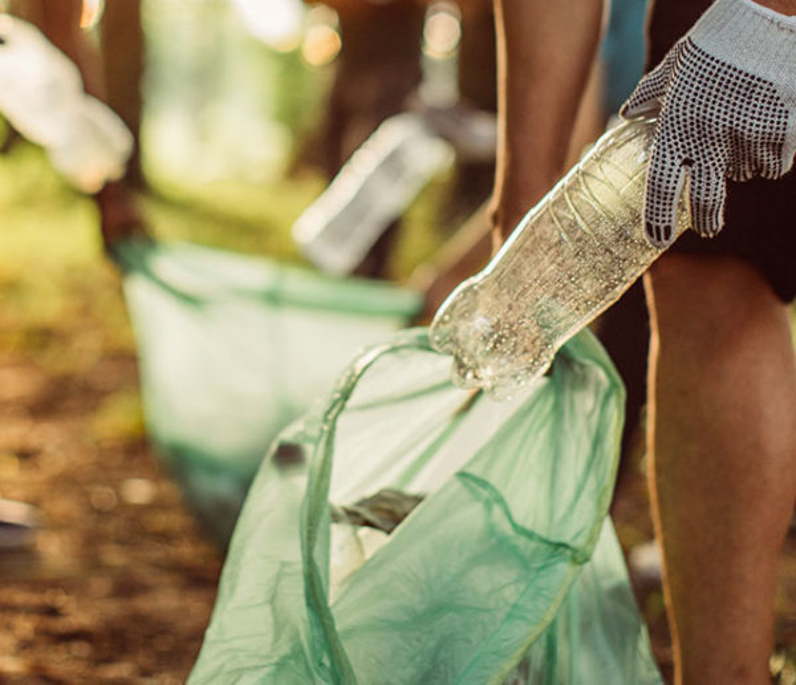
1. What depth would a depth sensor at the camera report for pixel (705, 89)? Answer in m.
0.807 meters
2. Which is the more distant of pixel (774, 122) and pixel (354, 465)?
pixel (354, 465)
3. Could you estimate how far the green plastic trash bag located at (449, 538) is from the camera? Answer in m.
0.905 meters
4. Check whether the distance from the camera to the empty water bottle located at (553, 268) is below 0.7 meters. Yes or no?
no
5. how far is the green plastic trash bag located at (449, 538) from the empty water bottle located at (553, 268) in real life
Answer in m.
0.170 meters
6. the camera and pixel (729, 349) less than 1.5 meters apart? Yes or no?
yes
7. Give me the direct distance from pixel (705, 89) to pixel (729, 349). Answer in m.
0.189 meters
